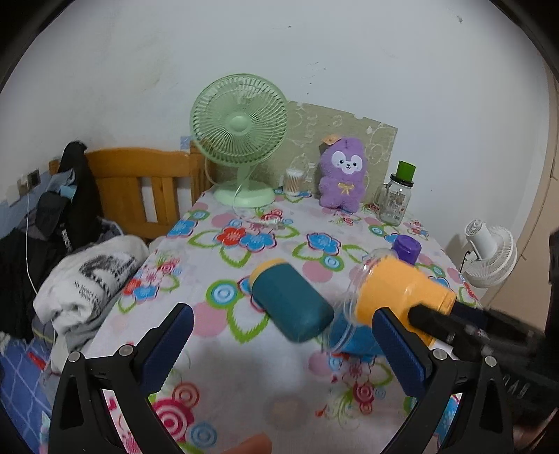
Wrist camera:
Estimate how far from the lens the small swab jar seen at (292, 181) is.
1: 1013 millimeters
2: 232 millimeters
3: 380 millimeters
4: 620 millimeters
4
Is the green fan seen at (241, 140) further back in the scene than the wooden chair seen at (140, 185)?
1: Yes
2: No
2
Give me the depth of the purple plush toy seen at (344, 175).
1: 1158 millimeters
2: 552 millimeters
2
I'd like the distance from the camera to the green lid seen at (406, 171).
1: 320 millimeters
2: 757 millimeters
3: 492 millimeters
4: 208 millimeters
3
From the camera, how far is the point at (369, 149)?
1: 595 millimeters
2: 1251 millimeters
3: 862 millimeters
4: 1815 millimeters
1
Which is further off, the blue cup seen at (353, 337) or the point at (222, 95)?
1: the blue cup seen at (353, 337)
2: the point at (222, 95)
2
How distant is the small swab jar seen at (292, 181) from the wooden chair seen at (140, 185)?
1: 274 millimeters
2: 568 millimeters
2
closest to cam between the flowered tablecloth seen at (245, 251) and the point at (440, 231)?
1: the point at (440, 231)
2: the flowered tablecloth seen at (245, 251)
2
